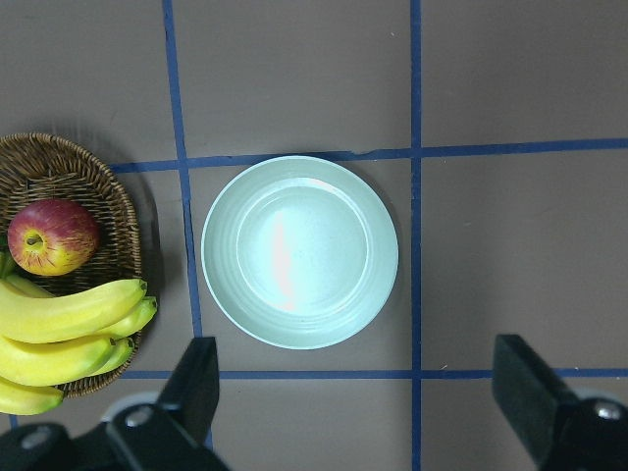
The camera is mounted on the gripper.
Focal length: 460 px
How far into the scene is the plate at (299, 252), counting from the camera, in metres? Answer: 0.474
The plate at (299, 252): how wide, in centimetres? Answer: 19.6
